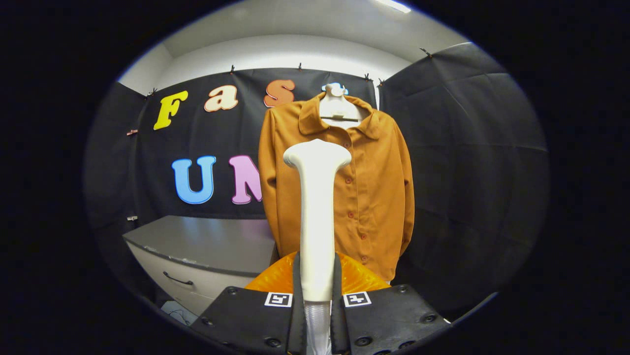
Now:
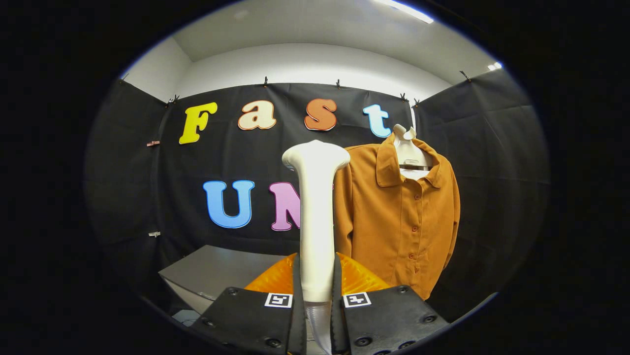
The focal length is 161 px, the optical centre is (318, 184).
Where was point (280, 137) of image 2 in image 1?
[240, 115]
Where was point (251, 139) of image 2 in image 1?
[215, 119]
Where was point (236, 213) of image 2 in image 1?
[200, 188]
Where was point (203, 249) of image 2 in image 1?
[166, 218]
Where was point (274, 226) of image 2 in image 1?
[235, 199]
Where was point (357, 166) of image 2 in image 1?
[280, 118]
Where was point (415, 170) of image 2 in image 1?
[346, 121]
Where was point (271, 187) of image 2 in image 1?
[231, 161]
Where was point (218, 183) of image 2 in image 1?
[185, 161]
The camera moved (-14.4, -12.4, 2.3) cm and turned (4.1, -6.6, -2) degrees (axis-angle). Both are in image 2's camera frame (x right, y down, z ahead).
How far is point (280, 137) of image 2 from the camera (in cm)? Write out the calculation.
In image 1: (240, 115)
Lens distortion: too large to triangulate
Depth ≈ 89.9 cm
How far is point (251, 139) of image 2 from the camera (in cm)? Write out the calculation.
In image 1: (215, 119)
Lens distortion: too large to triangulate
Depth ≈ 85.7 cm
